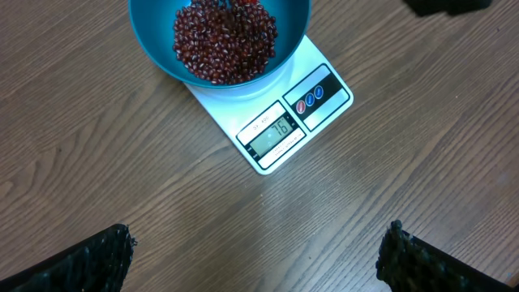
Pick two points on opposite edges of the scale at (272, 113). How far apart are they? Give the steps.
Actual span: about 15.1 cm
Opposite edges: (225, 131), (320, 53)
Apparent span = sqrt((320 - 225)^2 + (131 - 53)^2) = 123 px
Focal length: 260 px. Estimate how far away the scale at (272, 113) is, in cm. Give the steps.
Depth = focal length * actual span / apparent span = 260 * 15.1 / 123 = 31.9 cm
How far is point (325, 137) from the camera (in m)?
0.34
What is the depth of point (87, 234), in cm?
31.6
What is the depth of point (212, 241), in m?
0.32
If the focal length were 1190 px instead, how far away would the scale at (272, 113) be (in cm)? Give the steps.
Depth = focal length * actual span / apparent span = 1190 * 15.1 / 123 = 146.1 cm
